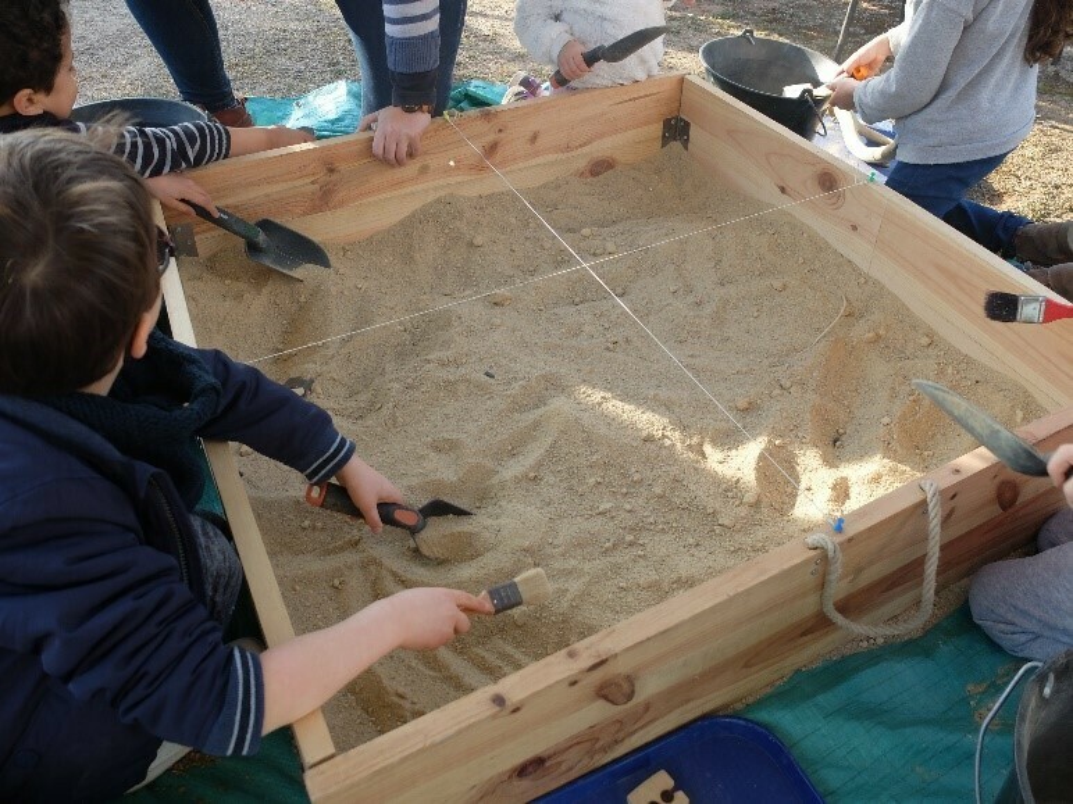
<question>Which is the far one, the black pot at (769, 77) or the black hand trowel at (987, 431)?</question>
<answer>the black pot</answer>
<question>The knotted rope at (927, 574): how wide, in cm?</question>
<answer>20.9 centimeters</answer>
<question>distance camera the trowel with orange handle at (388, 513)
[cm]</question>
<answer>213.7 centimeters</answer>
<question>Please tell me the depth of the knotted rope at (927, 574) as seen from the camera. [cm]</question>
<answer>205.2 centimeters</answer>
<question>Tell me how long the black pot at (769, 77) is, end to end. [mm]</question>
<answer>361 millimeters</answer>
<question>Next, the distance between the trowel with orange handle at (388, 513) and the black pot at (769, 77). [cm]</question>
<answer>214.9 centimeters</answer>
